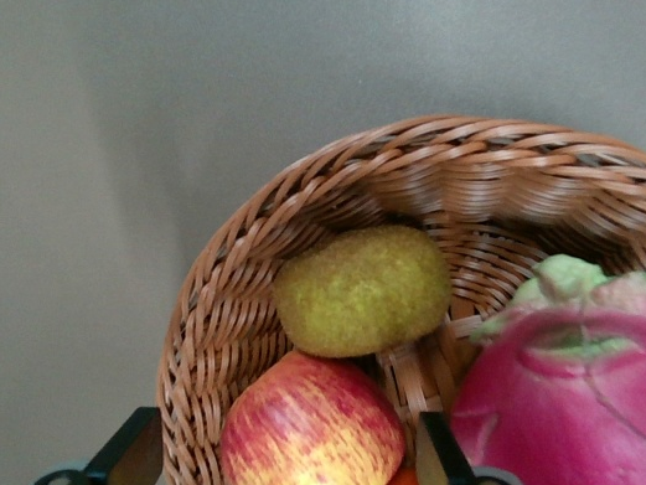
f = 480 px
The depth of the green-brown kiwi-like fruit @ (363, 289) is one hundred seventy millimetres.
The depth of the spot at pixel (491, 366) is one hundred sixty-one millimetres.
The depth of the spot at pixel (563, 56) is two hundred thirteen millimetres.
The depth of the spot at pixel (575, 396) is one hundred thirty-seven millimetres.
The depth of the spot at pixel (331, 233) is one hundred ninety-nine millimetres.
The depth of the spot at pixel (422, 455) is one hundred forty-two millimetres.
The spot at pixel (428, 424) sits one hundred forty-one millimetres from the camera.
